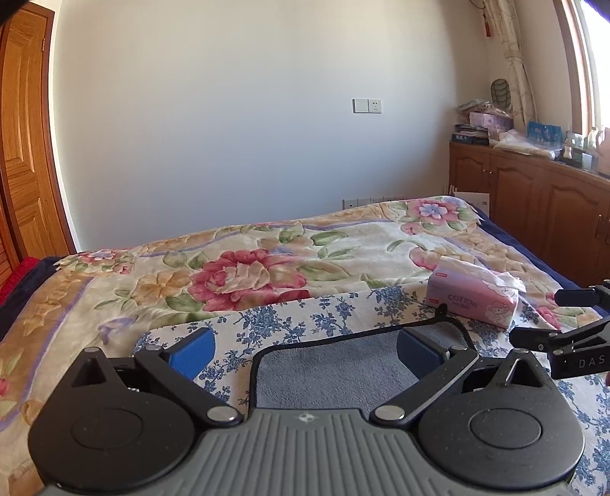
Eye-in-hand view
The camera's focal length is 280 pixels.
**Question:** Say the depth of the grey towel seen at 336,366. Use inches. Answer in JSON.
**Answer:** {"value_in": 13.6}

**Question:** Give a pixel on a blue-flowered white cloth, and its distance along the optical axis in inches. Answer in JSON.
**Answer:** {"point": [290, 317], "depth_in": 18.2}

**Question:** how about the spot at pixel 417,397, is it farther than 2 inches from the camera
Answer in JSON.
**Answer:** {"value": true}

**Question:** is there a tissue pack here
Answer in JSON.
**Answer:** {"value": true}

